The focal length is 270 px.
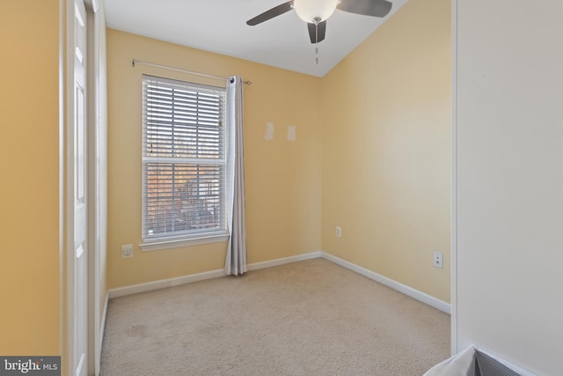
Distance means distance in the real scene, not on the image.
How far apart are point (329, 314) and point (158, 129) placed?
2348 millimetres

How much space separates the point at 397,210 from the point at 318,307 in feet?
4.06

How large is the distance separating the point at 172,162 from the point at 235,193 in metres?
0.71

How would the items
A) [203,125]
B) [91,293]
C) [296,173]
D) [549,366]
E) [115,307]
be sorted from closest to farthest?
[549,366] → [91,293] → [115,307] → [203,125] → [296,173]

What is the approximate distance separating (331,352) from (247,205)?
184cm

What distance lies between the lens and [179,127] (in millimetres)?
2797

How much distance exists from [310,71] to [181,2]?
1.77 metres

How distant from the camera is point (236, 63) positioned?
10.1 ft

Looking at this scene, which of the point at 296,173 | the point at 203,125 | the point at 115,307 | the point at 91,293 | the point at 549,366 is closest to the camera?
the point at 549,366

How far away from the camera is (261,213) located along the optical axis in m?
3.29

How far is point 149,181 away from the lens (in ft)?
8.74

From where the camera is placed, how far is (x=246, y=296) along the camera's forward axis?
253 cm

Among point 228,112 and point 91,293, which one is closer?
point 91,293

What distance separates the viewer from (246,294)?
257 cm

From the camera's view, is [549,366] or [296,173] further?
[296,173]

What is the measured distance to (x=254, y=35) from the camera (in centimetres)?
275

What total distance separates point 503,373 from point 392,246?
2013mm

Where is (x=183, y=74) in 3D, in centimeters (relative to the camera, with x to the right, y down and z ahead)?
(-101, -117, 278)

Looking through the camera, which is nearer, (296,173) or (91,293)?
(91,293)

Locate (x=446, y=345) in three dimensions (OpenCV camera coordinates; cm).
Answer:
(109, 104, 178)

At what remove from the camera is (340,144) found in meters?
3.40

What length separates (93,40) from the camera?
1456 mm

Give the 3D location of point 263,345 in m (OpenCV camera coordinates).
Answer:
(-0.12, 1.05, 1.79)
